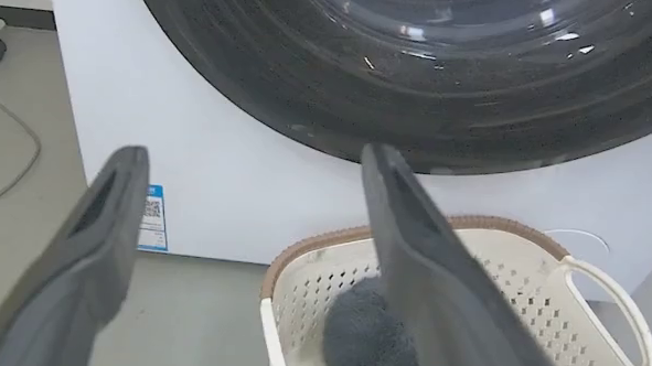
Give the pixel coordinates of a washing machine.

(227, 208)

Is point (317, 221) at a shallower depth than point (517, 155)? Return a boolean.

False

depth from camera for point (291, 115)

44.1cm.

